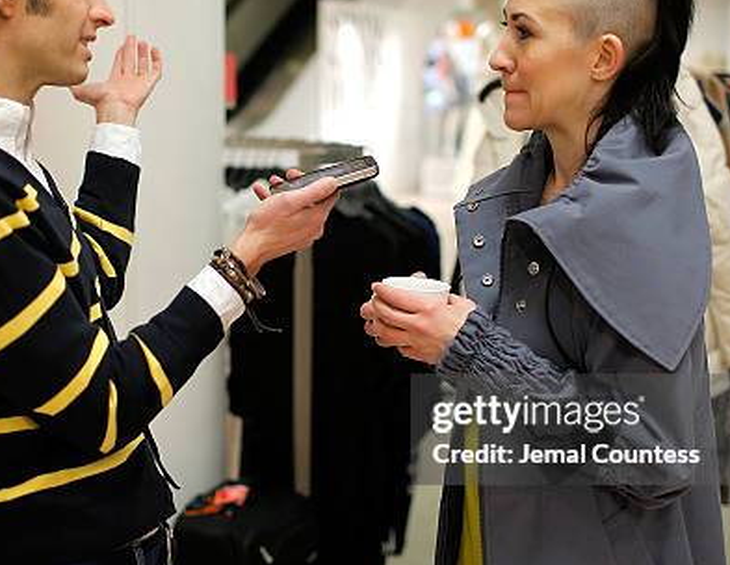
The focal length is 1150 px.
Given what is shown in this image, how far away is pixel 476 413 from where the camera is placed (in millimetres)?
1560

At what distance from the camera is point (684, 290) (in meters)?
1.42

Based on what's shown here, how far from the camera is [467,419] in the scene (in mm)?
1598

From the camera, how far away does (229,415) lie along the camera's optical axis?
3338 millimetres

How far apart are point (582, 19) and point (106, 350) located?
28.8 inches

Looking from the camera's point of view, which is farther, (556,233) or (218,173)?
(218,173)

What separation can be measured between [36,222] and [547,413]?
67 cm

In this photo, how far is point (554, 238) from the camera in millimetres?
1412

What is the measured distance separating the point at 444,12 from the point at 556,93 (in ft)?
57.7

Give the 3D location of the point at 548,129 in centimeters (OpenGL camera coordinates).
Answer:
(25, 21, -159)

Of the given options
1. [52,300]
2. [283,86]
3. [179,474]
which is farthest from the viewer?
[283,86]

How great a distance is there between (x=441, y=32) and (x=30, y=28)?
17.8 metres

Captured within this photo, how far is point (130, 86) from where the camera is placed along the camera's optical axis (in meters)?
1.74

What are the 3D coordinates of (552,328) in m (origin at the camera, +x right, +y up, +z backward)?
(0.24, -0.06, -1.49)

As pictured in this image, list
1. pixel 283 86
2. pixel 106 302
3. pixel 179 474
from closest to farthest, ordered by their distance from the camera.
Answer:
1. pixel 106 302
2. pixel 179 474
3. pixel 283 86

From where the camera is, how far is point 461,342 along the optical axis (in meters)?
1.42

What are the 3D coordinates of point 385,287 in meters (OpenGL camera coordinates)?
(0.03, -0.01, -1.47)

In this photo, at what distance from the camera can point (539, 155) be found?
1.67m

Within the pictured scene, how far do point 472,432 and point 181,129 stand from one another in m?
1.52

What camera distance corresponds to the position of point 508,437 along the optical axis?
1.51 m

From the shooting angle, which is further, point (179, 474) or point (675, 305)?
point (179, 474)

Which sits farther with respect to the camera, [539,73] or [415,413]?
[415,413]

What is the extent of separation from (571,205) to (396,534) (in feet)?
7.32
